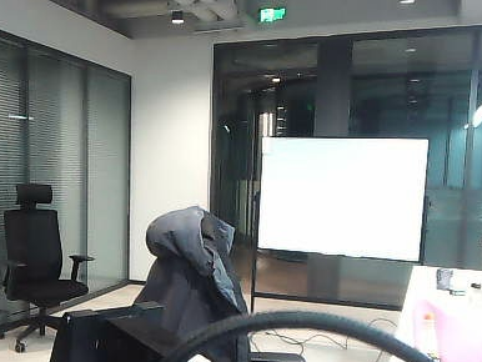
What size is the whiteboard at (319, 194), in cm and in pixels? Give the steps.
Physical size ≈ 80.1 cm
Edges: (261, 192), (423, 200)
Size in pixels = √((423 − 261)² + (200 − 192)²) = 162 px
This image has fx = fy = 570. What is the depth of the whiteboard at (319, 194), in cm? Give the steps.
Depth = focal length × physical size ÷ size in pixels = 570 × 80.1 ÷ 162 = 281.8 cm
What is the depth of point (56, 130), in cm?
414.5
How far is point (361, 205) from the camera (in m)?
2.896
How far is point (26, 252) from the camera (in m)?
3.389
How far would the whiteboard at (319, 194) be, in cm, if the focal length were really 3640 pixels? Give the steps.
Depth = focal length × physical size ÷ size in pixels = 3640 × 80.1 ÷ 162 = 1799.8 cm
